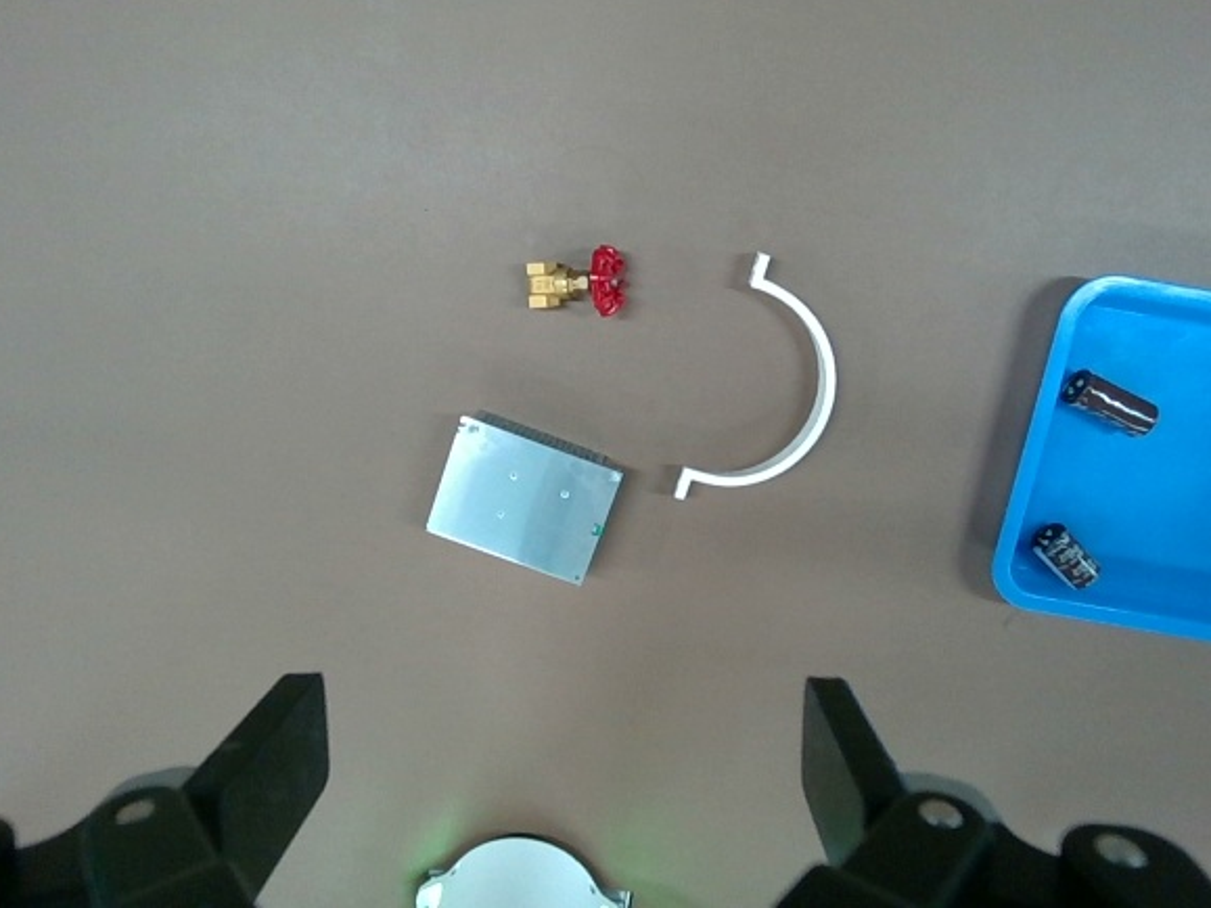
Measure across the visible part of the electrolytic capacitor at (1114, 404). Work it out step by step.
Physical size: about 6.9 cm
Edges: (1068, 381), (1154, 424)
Size in the image = sqrt((1154 - 1068)^2 + (424 - 381)^2) = 96 px
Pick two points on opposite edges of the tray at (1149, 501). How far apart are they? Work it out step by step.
Physical size: about 26.3 cm
Edges: (1131, 627), (1188, 289)
Size in the image = sqrt((1188 - 1131)^2 + (627 - 289)^2) = 343 px
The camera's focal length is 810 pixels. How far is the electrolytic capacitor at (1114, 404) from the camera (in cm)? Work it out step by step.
Distance from the camera = focal length * physical size / size in the image = 810 * 6.9 / 96 = 58.2 cm
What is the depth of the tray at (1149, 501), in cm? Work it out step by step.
Distance from the camera = focal length * physical size / size in the image = 810 * 26.3 / 343 = 62.1 cm
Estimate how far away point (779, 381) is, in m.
0.64
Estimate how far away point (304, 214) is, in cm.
62.7
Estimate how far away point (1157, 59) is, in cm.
58.2
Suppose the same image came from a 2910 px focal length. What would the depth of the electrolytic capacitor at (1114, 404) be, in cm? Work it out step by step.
Distance from the camera = focal length * physical size / size in the image = 2910 * 6.9 / 96 = 209.2 cm
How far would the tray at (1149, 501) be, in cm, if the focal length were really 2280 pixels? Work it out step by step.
Distance from the camera = focal length * physical size / size in the image = 2280 * 26.3 / 343 = 174.8 cm
